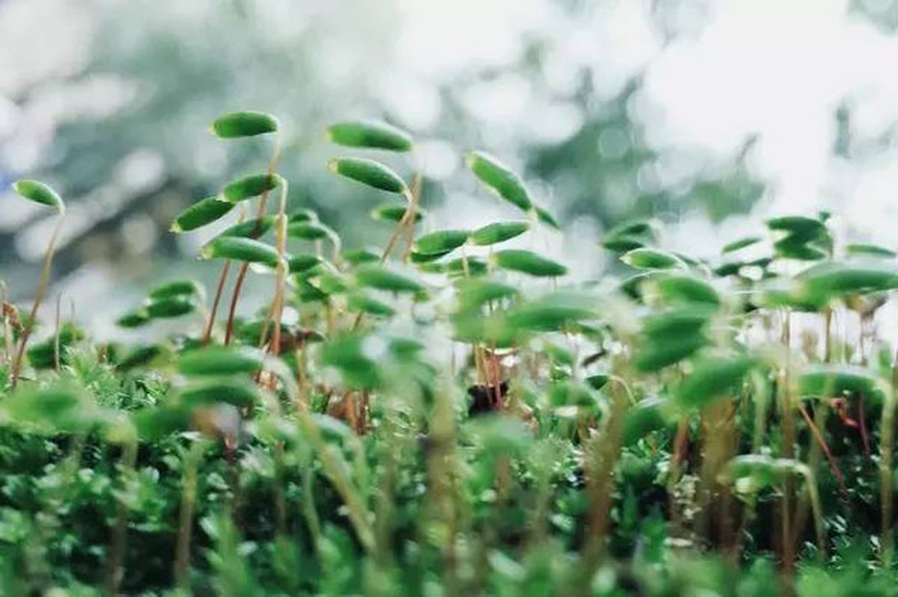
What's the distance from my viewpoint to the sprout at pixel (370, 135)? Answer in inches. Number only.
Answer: 3.1
